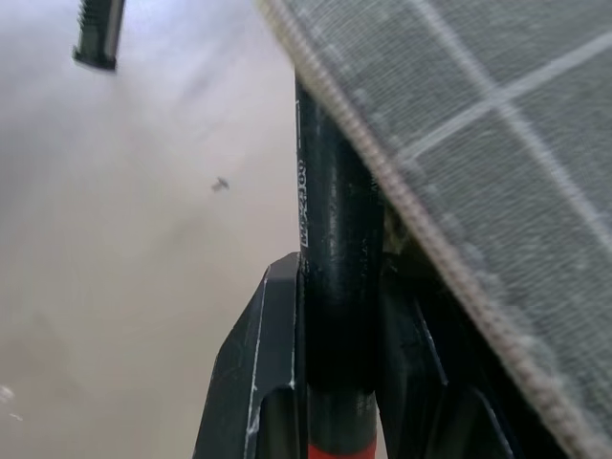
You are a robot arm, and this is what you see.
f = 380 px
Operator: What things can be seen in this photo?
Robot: A dark marker-like stick, black gripper fingers, grey fabric with pale lines, a pale surface, and part of another dark object.
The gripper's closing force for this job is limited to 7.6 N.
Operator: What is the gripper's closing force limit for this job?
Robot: 7.6 N
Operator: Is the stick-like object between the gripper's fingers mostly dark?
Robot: Yes, mostly dark.
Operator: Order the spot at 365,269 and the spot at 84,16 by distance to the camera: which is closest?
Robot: The spot at 365,269
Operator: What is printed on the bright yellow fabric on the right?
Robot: The fabric on the right is grey, not yellow, and it has a pattern of pale crossing lines.
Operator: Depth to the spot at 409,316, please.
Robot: About 2.6 inches
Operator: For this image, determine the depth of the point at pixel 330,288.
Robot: About 2.9 inches
